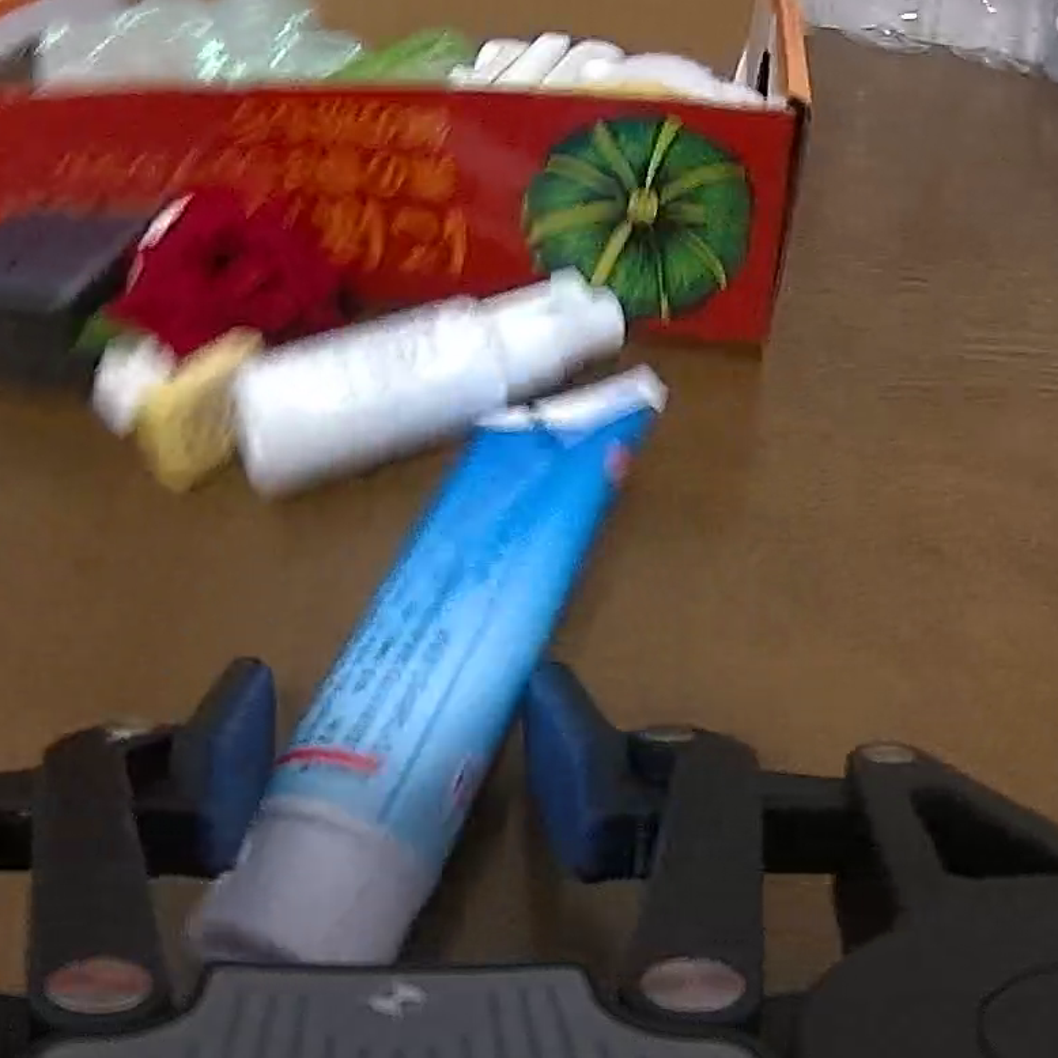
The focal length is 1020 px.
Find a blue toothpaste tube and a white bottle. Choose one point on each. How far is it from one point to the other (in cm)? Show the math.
Blue toothpaste tube: at (386, 762), depth ≈ 13.4 cm
White bottle: at (371, 393), depth ≈ 22.0 cm
Offset across the image ≈ 5.5 cm
Depth offset = 22.0 - 13.4 = 8.6 cm
Straight-line distance = sqrt(offset across the image^2 + depth offset^2) = sqrt(5.5^2 + 8.6^2) = 10.2 cm
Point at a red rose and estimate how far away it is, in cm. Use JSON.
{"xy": [220, 271], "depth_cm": 24.9}
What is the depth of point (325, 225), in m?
0.271
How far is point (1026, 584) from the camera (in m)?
0.192
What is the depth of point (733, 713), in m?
0.175
